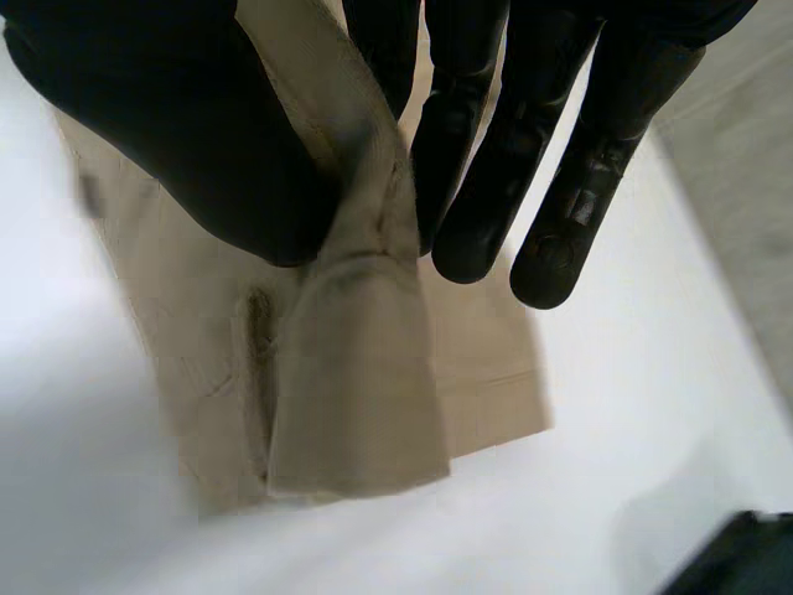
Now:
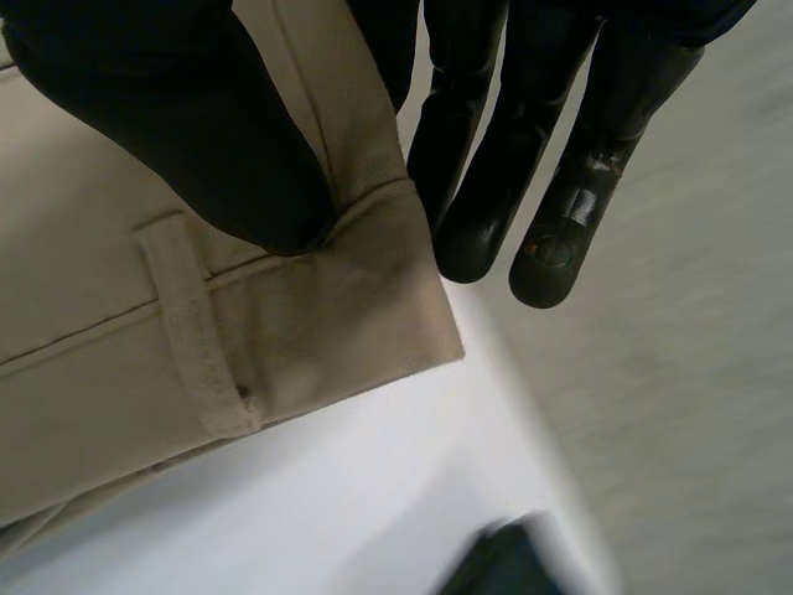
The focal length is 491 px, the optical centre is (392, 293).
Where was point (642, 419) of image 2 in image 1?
out of view
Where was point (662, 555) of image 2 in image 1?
out of view
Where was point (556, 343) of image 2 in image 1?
out of view
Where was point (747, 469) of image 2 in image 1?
out of view
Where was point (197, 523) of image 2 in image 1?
[508, 460]
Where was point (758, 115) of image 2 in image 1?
out of view
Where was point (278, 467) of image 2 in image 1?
[558, 427]
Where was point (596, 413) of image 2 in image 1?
out of view
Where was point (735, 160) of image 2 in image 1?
out of view
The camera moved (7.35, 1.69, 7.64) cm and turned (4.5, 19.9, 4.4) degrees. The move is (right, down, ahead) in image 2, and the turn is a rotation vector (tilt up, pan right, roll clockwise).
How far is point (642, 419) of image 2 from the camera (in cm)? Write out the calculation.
Same point in image 1: out of view, so can't triangulate
Depth ≈ 59.0 cm
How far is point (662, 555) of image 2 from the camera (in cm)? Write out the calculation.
Same point in image 1: out of view, so can't triangulate
Depth ≈ 60.0 cm
